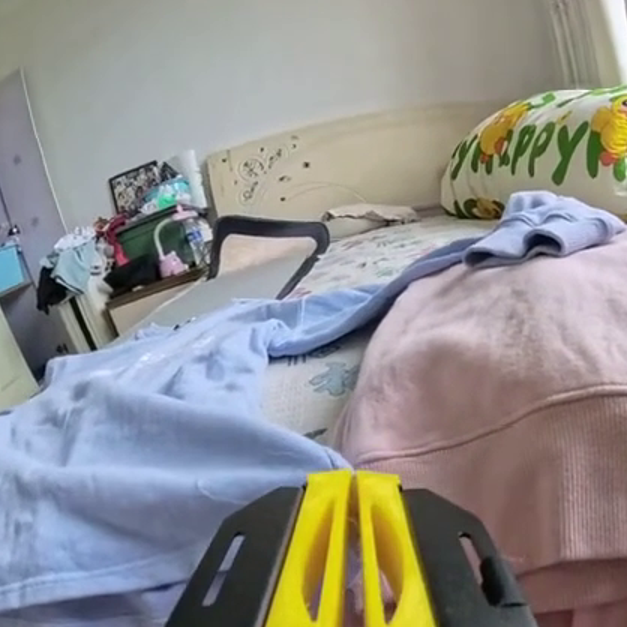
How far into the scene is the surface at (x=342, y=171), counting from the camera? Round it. 94 inches or so.
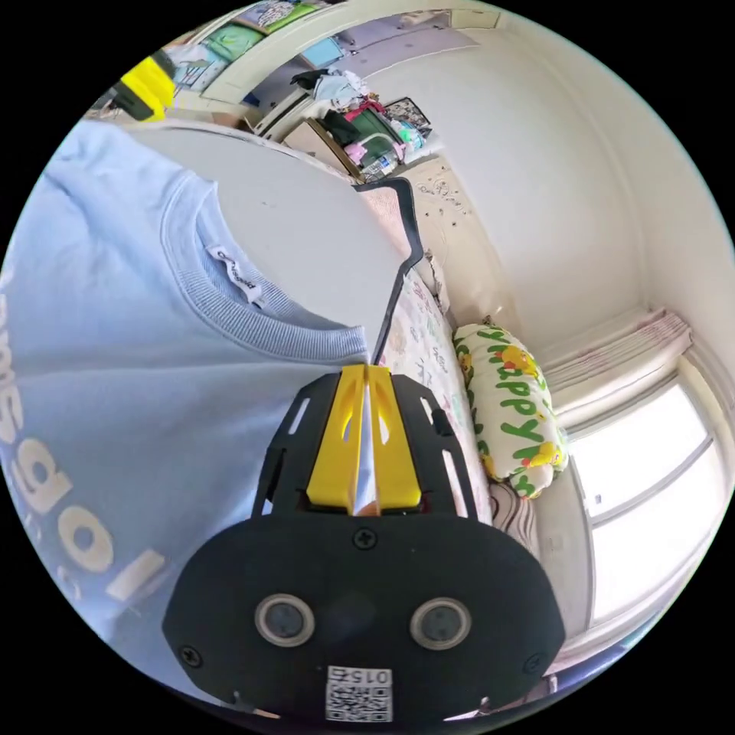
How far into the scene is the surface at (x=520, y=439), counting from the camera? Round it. 32 inches or so.
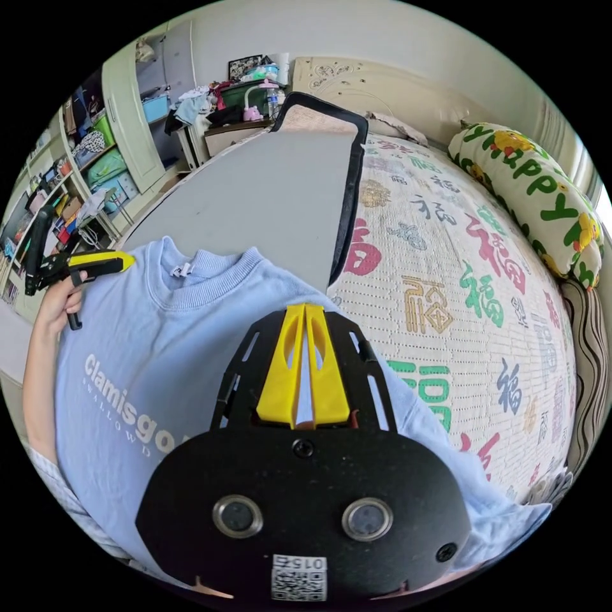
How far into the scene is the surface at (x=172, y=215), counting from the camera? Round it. 12 inches or so.
